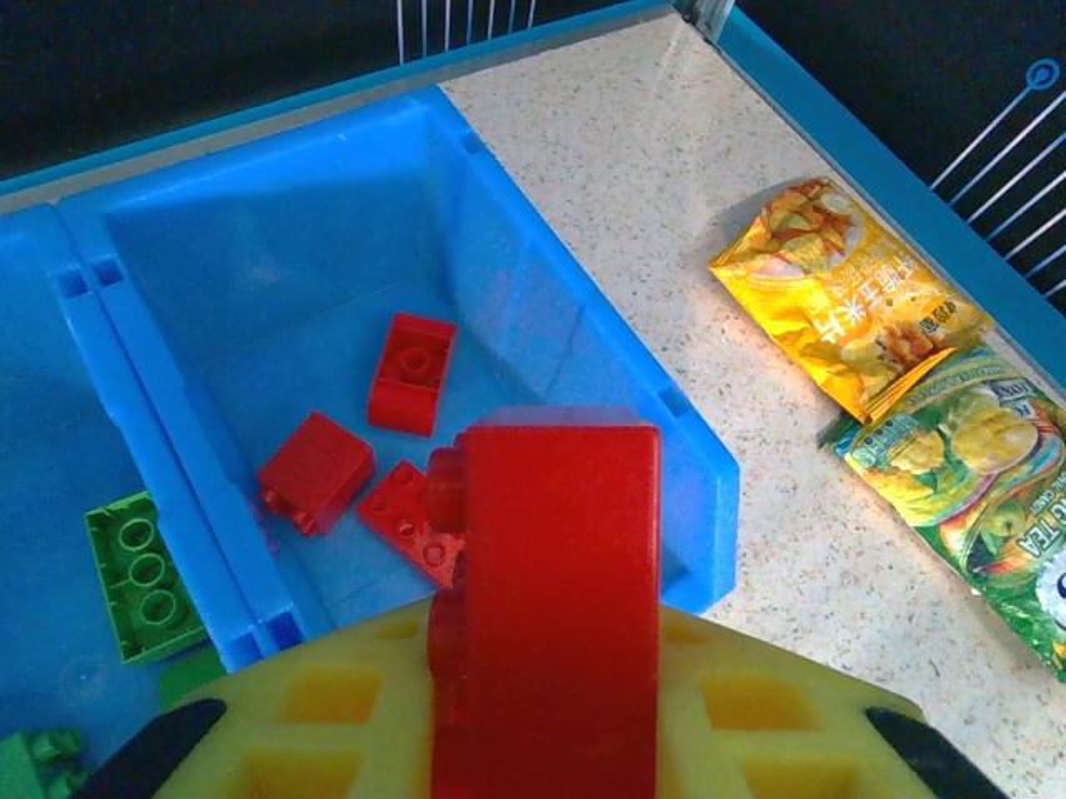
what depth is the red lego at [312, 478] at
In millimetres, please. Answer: 272mm
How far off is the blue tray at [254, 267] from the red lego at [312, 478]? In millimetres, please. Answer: 98mm
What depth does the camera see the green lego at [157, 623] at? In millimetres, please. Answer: 244mm
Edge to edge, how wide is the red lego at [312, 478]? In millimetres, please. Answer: 38mm
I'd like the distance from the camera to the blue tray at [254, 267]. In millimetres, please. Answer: 285mm
